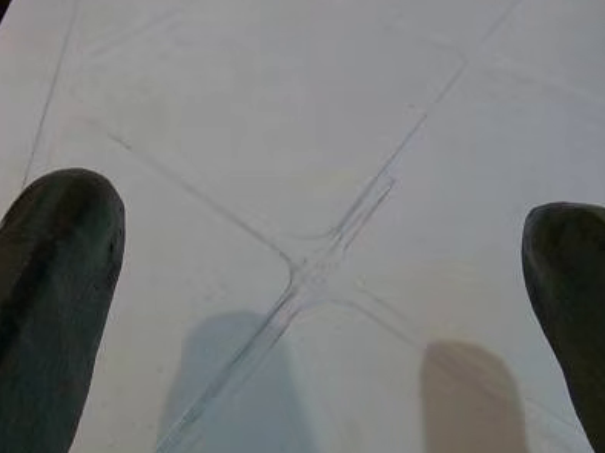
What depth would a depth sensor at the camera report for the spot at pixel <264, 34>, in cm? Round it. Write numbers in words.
twenty-two centimetres
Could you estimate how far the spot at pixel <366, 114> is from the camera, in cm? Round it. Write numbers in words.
nineteen centimetres
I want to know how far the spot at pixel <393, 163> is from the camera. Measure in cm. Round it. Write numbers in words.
seventeen centimetres
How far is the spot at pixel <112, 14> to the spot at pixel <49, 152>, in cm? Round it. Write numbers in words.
nine centimetres
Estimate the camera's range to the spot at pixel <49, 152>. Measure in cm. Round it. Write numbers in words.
seventeen centimetres
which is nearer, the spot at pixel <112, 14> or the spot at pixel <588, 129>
the spot at pixel <588, 129>
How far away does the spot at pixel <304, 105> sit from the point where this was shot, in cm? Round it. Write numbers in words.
nineteen centimetres
